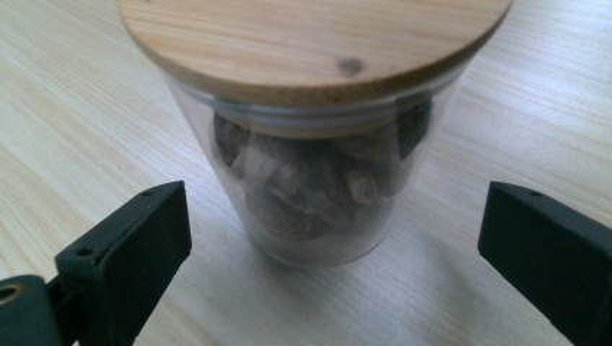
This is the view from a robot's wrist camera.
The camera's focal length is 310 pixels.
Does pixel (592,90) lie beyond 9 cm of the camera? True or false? true
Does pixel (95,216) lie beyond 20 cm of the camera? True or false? false
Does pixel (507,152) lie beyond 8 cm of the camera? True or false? true
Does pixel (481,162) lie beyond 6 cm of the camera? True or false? true
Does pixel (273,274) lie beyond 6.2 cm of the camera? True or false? true
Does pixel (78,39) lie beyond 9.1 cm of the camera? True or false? true
